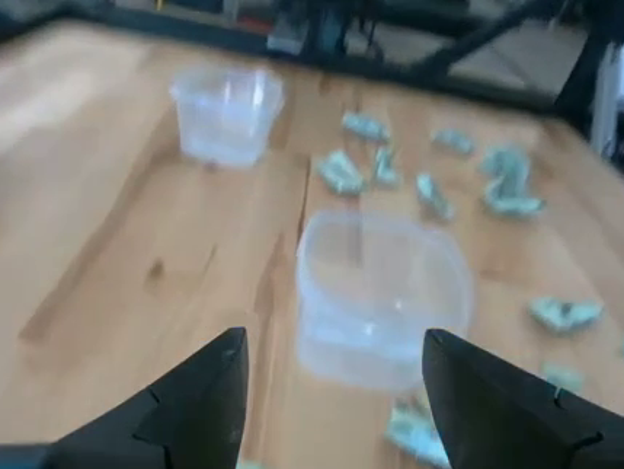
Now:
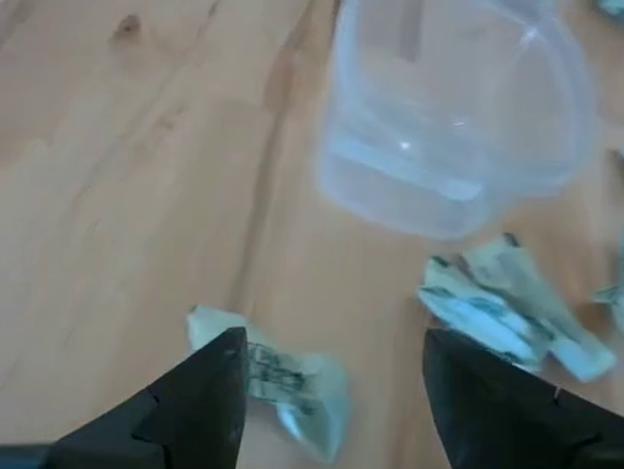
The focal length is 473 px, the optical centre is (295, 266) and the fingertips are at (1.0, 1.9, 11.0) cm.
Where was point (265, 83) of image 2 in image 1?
[255, 297]
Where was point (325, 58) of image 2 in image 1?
[294, 274]
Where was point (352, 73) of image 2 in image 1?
[311, 280]
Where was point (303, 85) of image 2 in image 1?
[282, 294]
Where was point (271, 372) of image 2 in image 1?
out of view
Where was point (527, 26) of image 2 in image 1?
[424, 238]
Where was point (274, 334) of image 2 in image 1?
out of view
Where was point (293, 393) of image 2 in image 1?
out of view
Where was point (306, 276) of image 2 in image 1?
[300, 427]
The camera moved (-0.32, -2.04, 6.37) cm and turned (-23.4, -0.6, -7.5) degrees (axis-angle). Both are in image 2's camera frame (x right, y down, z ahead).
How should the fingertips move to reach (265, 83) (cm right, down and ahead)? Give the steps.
Match in image 1: (255, 297)
Lens distortion: small
With the camera's turn undone = (255, 297) rotated by (23.4, 0.6, 7.5) degrees = (267, 92)
Parallax in y = 92 - 83 = 9 px, too small to triangulate
Estimated depth ≈ 19.9 cm
Right of the camera = (x - centre x) * depth / focal length = (265 - 295) * 19.9 / 473 = -1.3 cm
Down from the camera = (y - centre y) * depth / focal length = (83 - 266) * 19.9 / 473 = -7.7 cm
From the fingertips = (right, down, depth) - fingertips = (-1.3, -7.7, 19.9) - (1.0, 1.9, 11.0) = (-2.3, -9.6, 8.9) cm
Would closing now pinch that exact spot? no
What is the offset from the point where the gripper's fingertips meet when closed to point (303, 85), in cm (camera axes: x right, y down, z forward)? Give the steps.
Match in image 1: (282, 294)
Lens distortion: small
With the camera's turn undone = (282, 294) rotated by (23.4, 0.6, 7.5) degrees = (296, 93)
Parallax in y = 93 - 85 = 8 px, too small to triangulate
Estimated depth ≈ 20.4 cm
Right of the camera = (x - centre x) * depth / focal length = (303 - 295) * 20.4 / 473 = 0.3 cm
Down from the camera = (y - centre y) * depth / focal length = (85 - 266) * 20.4 / 473 = -7.8 cm
From the fingertips = (right, down, depth) - fingertips = (0.3, -7.8, 20.4) - (1.0, 1.9, 11.0) = (-0.7, -9.7, 9.4) cm
Would closing now pinch that exact spot? no
